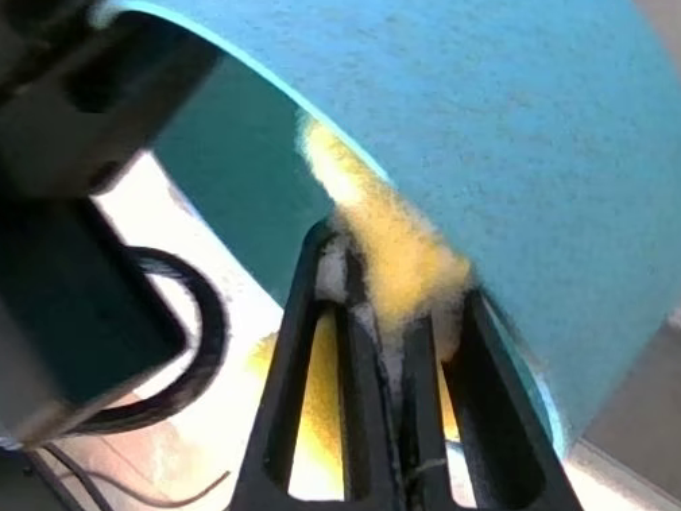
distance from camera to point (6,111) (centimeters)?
Approximately 14.6 centimeters.
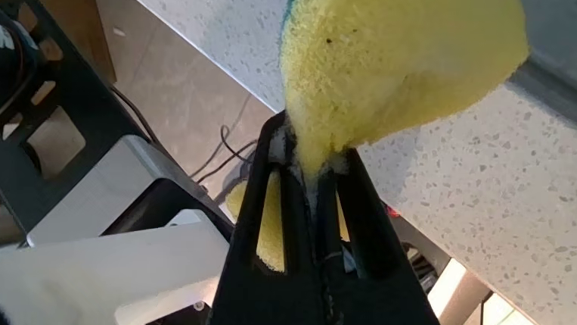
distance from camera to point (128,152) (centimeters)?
Approximately 43.5 centimeters.
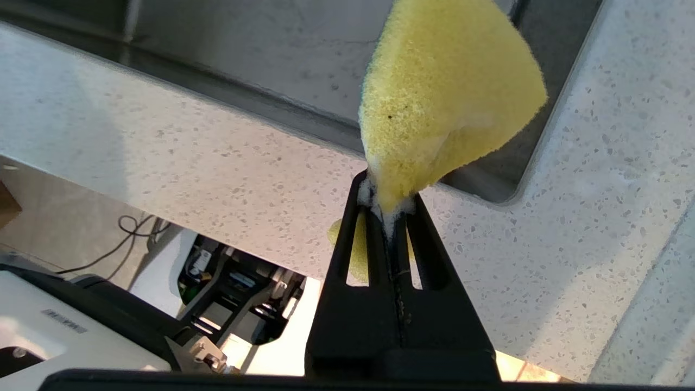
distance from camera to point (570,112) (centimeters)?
Approximately 23.0 centimeters.
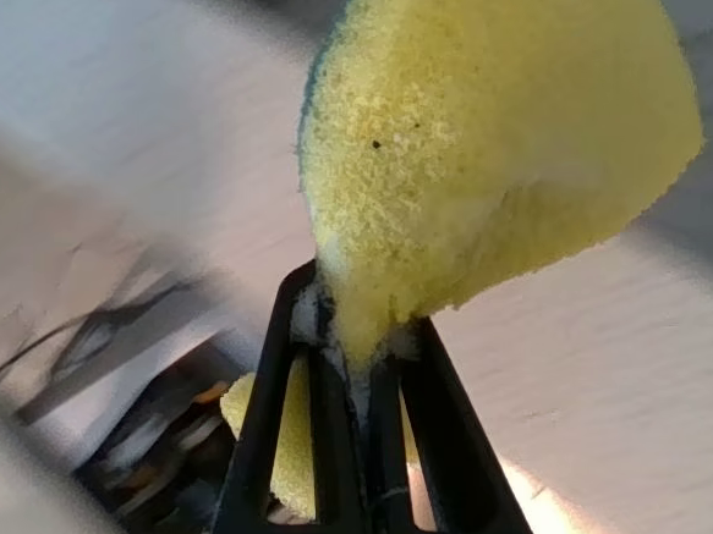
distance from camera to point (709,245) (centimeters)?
Approximately 48.1 centimeters.
